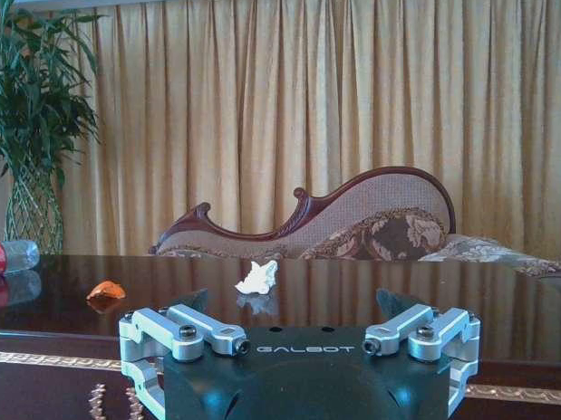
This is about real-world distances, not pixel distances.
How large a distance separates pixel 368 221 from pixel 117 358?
1.43m

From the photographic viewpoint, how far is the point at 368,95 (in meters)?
2.41

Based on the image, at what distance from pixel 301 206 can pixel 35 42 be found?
5.969 ft

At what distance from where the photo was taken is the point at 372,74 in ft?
7.90

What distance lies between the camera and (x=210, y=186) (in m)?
2.60

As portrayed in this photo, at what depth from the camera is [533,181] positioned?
7.674 ft

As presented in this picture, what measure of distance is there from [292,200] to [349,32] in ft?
3.98

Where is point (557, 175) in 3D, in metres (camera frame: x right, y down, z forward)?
(1.794, -0.226, 2.300)

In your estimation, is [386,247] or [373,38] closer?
[386,247]

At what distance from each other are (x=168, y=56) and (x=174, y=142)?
62.6 cm

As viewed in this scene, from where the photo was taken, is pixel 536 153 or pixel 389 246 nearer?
pixel 389 246

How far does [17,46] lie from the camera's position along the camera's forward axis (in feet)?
6.43

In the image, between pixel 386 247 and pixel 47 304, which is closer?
pixel 47 304

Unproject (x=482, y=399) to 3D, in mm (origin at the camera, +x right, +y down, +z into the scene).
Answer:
(194, 183, 338)

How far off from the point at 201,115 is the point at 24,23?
1160 mm

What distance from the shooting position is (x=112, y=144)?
2.67 meters

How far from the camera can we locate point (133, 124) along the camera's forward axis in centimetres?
263.6

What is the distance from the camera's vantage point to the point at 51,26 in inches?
78.73

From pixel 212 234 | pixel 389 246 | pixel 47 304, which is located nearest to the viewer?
pixel 47 304

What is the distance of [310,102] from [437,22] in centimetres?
97.7

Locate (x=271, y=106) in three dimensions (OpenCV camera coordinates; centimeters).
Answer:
(-6.4, -72.7, 248.9)

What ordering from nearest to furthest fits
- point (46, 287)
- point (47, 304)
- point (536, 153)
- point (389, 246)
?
point (47, 304)
point (46, 287)
point (389, 246)
point (536, 153)

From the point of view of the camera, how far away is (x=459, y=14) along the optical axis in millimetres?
2322
